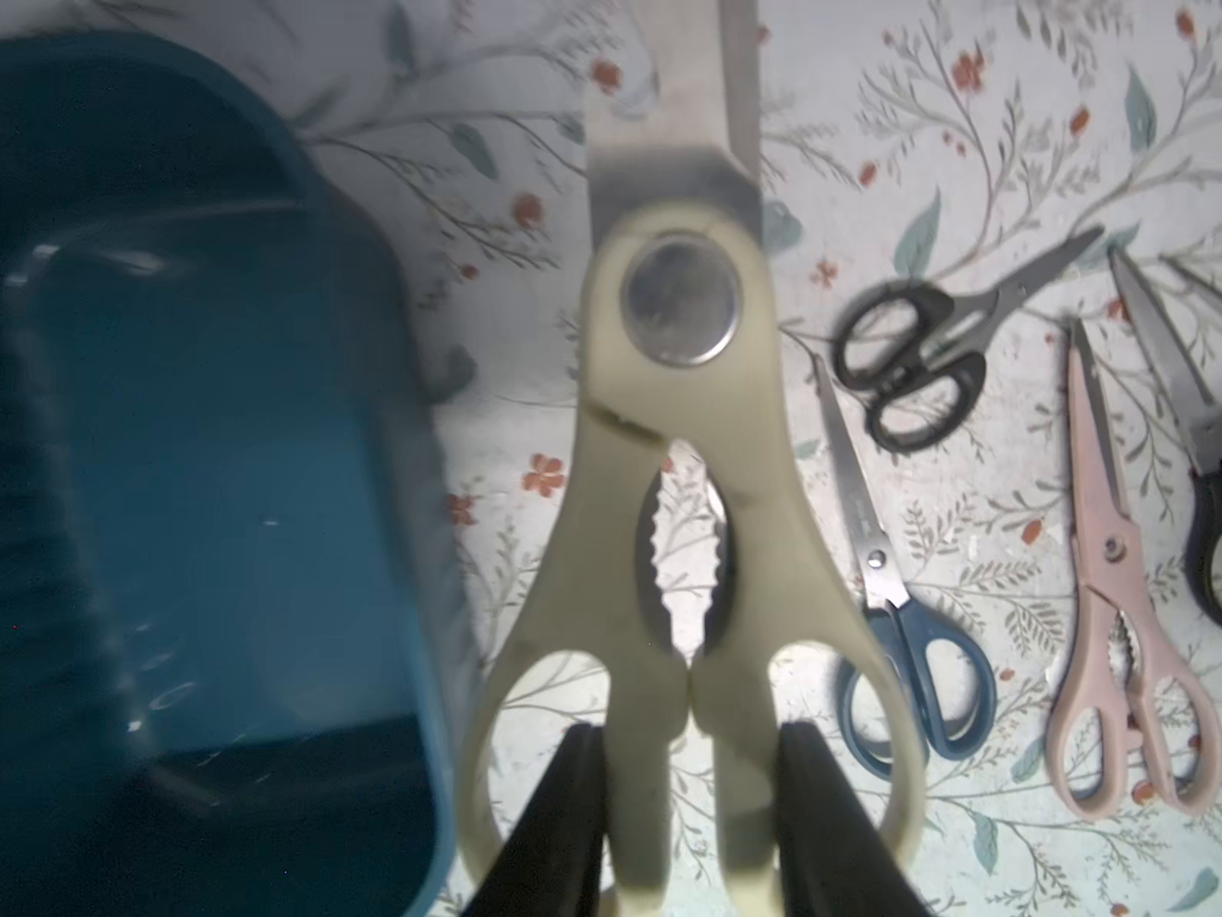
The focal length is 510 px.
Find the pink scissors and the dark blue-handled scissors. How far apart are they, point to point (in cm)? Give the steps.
Pink scissors: pixel (1106, 529), depth ≈ 20.8 cm
Dark blue-handled scissors: pixel (907, 625), depth ≈ 21.0 cm
Offset across the image ≈ 8.8 cm
Depth offset = 21.0 − 20.8 = 0.2 cm
Straight-line distance = √(offset across the image² + depth offset²) = √(8.8² + 0.2²) = 8.8 cm
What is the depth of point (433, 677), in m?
0.144
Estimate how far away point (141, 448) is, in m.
0.195
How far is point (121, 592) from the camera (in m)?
0.199
